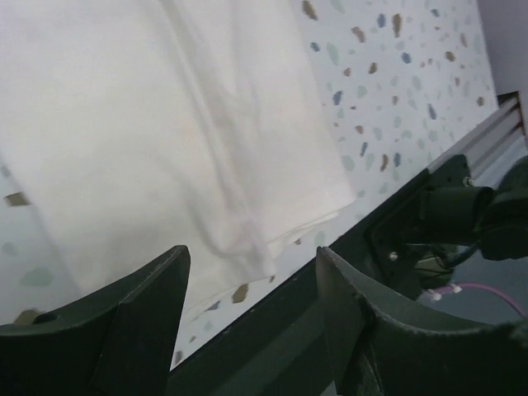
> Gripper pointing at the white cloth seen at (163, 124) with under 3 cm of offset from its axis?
No
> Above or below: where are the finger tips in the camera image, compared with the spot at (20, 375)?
Above
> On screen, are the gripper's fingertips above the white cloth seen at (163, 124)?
No
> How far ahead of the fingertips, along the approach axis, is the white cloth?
10.2 cm
